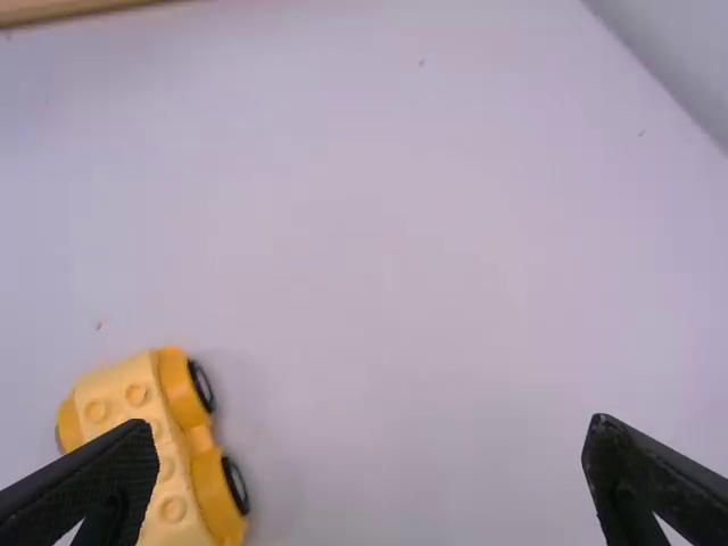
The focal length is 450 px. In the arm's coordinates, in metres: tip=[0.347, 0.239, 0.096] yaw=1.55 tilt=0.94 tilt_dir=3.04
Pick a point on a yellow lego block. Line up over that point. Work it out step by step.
Yellow lego block: pixel (198, 505)
Where the gripper would land: (342, 479)
Offset right in the image ≈ -0.056 m
Offset up in the image ≈ -0.011 m
Image right, in the arm's axes = (cos(yaw), sin(yaw)) = (cos(1.55), sin(1.55)) = (0.021, 1.000)
Image up, in the arm's axes = (-sin(yaw), cos(yaw)) = (-1.000, 0.021)
Move = offset right × image right + offset up × image up = -0.056 × (0.021, 1.000) + (-0.011) × (-1.000, 0.021) = (0.010, -0.056) m
Goal = tip + move = (0.347, 0.239) + (0.010, -0.056) = (0.357, 0.183) m
Distance to move = √(0.010² + (-0.056)²) = 0.057 m
Already lined up (within 0.02 m)? 0.057 ≥ 0.02, so no
